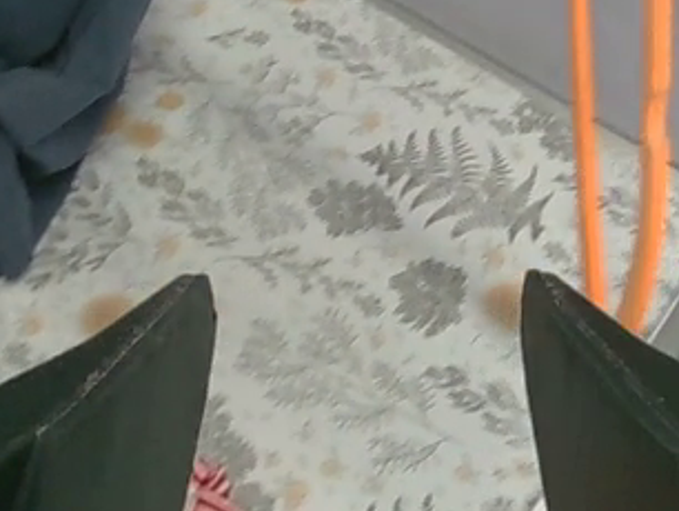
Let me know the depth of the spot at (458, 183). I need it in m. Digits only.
0.694
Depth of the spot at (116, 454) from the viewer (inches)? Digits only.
3.8
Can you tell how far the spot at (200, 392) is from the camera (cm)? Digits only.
13.8
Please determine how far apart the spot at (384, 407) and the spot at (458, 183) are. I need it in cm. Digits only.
19.5
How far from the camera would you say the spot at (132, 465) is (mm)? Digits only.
102
